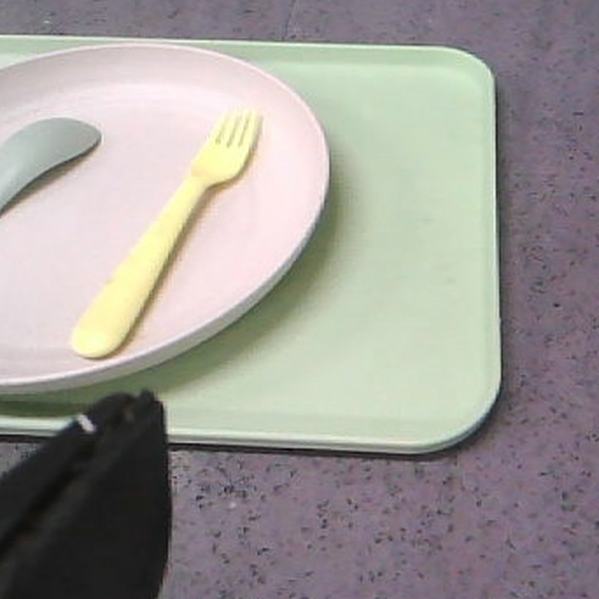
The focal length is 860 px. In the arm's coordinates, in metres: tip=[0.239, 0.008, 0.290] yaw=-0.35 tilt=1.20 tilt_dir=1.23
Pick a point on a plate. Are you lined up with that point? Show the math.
Plate: pixel (35, 288)
Going straight down, the gripper lands: below the image
Offset right in the image ~ -0.172 m
Offset up in the image ~ 0.200 m
Image right, in the arm's axes = (cos(yaw), sin(yaw)) = (cos(-0.35), sin(-0.35)) = (0.939, -0.343)
Image up, in the arm's axes = (-sin(yaw), cos(yaw)) = (0.343, 0.939)
Move = offset right * image right + offset up * image up = -0.172 * (0.939, -0.343) + 0.200 * (0.343, 0.939) = (-0.093, 0.247) m
Goal = tip + move = (0.239, 0.008) + (-0.093, 0.247) = (0.146, 0.255) m
Distance to move = sqrt((-0.093)**2 + 0.247**2) = 0.264 m
Lined up (within 0.02 m)? 0.264 >= 0.02, so no
